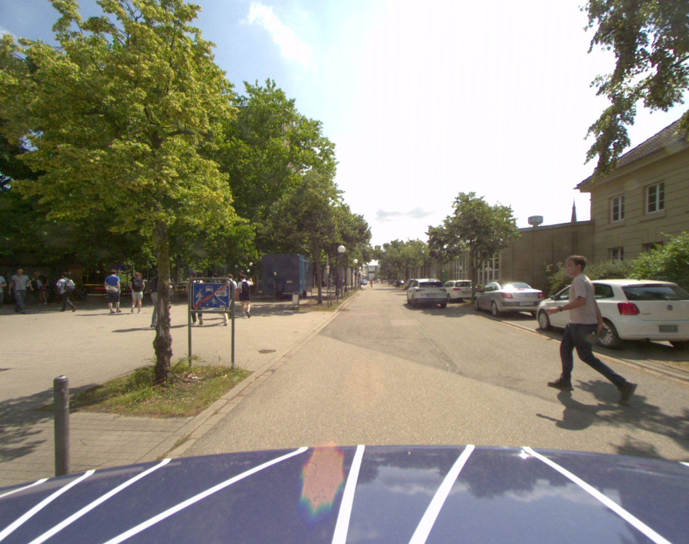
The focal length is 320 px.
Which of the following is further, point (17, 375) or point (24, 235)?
point (24, 235)

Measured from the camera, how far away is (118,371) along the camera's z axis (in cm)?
605

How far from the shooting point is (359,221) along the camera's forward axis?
2712cm

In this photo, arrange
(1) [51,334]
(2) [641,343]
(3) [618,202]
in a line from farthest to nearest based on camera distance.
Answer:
(3) [618,202], (1) [51,334], (2) [641,343]

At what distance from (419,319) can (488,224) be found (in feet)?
22.6

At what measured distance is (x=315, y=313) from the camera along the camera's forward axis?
52.8ft

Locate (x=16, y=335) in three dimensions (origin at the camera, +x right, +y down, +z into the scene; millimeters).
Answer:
(-9324, 1814, 9721)

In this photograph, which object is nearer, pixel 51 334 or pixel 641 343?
pixel 641 343

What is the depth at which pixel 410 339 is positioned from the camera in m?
8.91

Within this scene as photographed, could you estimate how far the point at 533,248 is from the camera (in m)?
21.0

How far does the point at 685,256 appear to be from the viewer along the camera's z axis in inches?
344

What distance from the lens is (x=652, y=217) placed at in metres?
16.2

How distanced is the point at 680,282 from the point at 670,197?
970 centimetres

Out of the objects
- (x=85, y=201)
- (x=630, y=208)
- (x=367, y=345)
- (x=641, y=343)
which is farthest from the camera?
(x=630, y=208)

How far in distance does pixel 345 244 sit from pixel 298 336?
11775 mm

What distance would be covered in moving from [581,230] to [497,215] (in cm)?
894

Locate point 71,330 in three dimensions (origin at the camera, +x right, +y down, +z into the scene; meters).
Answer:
(-8.45, 1.83, 10.53)

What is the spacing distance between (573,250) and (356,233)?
14.9 m

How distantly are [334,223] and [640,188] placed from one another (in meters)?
16.9

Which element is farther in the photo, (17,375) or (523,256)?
(523,256)

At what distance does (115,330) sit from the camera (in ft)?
34.7

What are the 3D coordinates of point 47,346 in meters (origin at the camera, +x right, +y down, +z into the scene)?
(-7.13, 1.81, 8.17)

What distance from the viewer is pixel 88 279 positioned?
2704 cm
